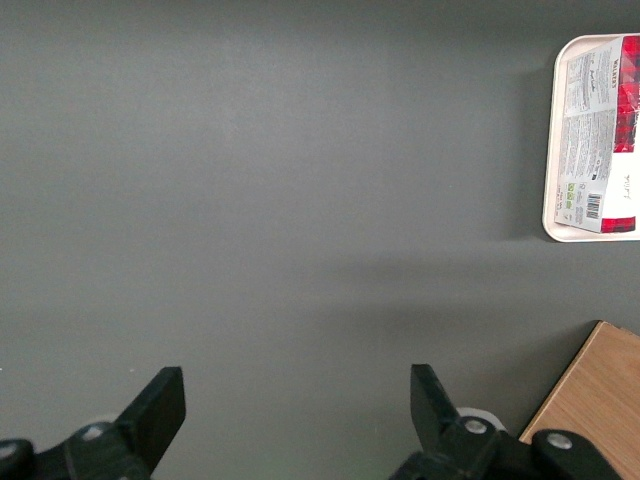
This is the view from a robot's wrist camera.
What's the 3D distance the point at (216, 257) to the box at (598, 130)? It comes to 51.2 centimeters.
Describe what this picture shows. A plain grey surface is seen from above, with a printed white and red plaid package on a pale tray at the upper right, a brown wood-look object at the lower right, and two black gripper fingers along the bottom edge.
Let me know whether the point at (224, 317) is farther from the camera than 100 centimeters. No
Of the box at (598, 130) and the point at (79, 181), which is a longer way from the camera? The point at (79, 181) sits farther back.
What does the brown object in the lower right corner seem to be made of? It seems to be made of wood or a wood-look board.
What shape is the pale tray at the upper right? Rectangular with rounded corners
